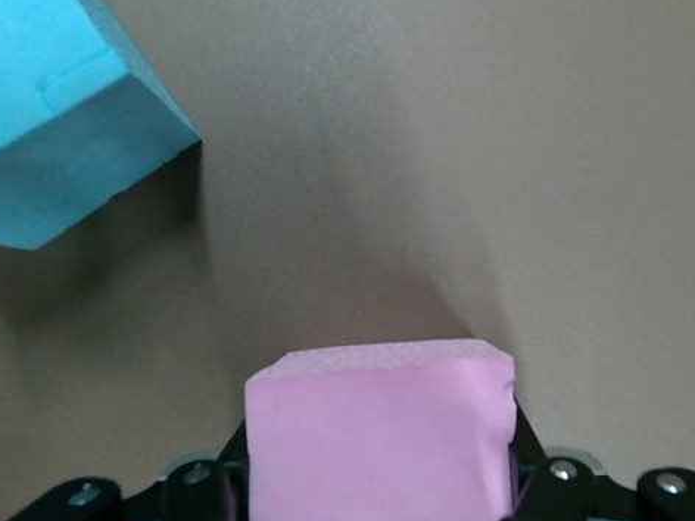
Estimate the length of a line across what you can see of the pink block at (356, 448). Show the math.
Real span ≈ 5.6 cm
Opposite edges: (249, 448), (507, 448)
Span in the image = 507 − 249 = 258 px
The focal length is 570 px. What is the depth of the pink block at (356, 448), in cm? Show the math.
Depth = focal length × real span ÷ span in the image = 570 × 5.6 ÷ 258 = 12.4 cm
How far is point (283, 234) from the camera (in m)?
0.185
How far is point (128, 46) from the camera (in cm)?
16.8
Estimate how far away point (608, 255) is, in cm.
19.6
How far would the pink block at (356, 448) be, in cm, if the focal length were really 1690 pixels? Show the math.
Depth = focal length × real span ÷ span in the image = 1690 × 5.6 ÷ 258 = 36.7 cm
